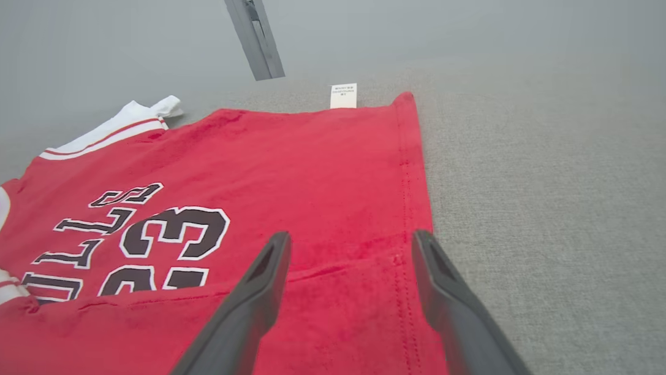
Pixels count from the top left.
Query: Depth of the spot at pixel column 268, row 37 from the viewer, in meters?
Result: The spot at pixel column 268, row 37 sits about 0.68 m away.
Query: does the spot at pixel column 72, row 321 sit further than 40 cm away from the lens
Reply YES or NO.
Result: NO
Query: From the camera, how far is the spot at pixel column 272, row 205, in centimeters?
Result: Approximately 22 cm.
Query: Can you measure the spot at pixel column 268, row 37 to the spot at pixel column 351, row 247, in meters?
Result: Looks like 0.63 m.
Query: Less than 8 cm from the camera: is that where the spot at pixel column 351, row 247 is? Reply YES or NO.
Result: NO
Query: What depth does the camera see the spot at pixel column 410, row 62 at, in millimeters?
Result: About 382 mm.
